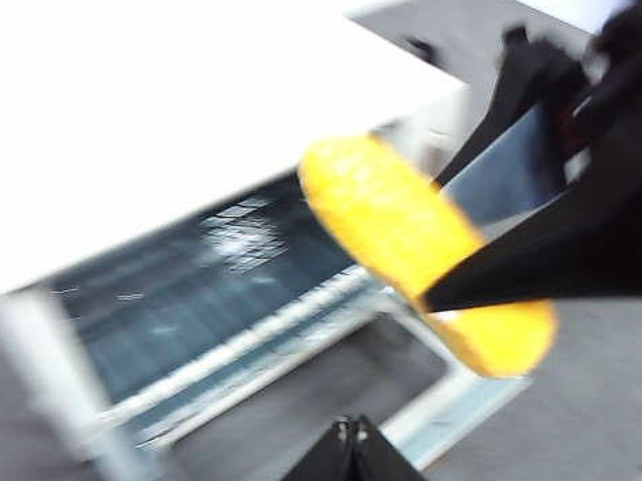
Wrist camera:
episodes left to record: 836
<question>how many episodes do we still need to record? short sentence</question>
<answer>There are 836 episodes left to record.</answer>
<question>How much should the end effector move right or left, up or down, and forward or back to get to the yellow cob at [417, 248]?</question>
<answer>Looks like 2.0 cm right, 2.0 cm up and 8.9 cm forward.</answer>
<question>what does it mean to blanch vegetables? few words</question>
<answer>boil briefly, then chill in ice water</answer>
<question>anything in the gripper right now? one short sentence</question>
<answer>It's holding a yellow corn cob.</answer>
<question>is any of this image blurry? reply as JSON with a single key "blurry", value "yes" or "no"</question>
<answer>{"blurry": "yes"}</answer>
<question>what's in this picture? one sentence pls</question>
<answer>A dark gripper holds a yellow corn cob above a white, oven-like object with a dark window, on a grey surface.</answer>
